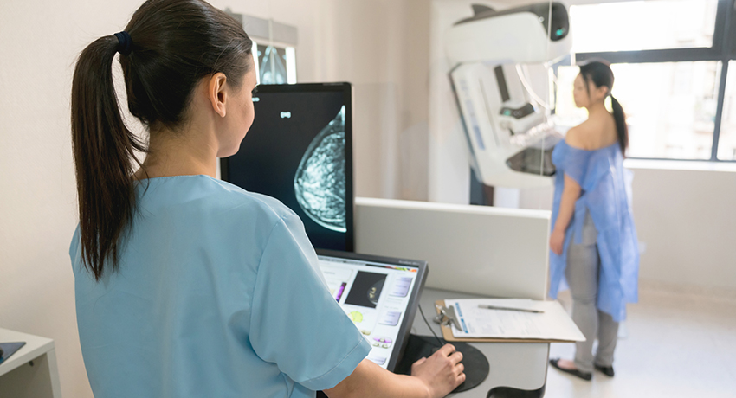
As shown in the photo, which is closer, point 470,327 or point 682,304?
point 470,327

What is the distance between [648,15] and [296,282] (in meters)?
3.42

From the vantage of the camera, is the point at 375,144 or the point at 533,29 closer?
the point at 533,29

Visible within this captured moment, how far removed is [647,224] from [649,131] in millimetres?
716

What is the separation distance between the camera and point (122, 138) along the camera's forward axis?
22.7 inches

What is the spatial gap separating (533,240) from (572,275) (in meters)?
1.15

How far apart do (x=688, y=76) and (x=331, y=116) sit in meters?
3.17

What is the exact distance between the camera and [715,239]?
9.94ft

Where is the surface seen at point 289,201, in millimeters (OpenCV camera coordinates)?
(-205, 6, 1229)

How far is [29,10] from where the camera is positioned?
1.05 metres

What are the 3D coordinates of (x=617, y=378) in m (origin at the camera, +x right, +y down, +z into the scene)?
(1.19, 0.86, 2.24)

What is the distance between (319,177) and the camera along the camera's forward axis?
3.87 ft

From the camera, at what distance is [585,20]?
124 inches

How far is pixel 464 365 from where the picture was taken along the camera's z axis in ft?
3.14

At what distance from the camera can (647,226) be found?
319 centimetres

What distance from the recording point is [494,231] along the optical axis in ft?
4.16

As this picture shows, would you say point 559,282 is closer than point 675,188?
Yes

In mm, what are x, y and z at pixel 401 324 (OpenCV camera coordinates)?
(68, 254, 954)

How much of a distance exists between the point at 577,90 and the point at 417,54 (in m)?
1.05

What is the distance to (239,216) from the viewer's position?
554 mm

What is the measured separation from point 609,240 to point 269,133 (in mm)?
1677

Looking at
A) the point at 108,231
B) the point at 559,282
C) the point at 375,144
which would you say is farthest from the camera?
the point at 559,282

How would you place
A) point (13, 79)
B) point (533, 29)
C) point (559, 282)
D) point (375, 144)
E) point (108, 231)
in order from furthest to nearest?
point (559, 282) → point (375, 144) → point (533, 29) → point (13, 79) → point (108, 231)
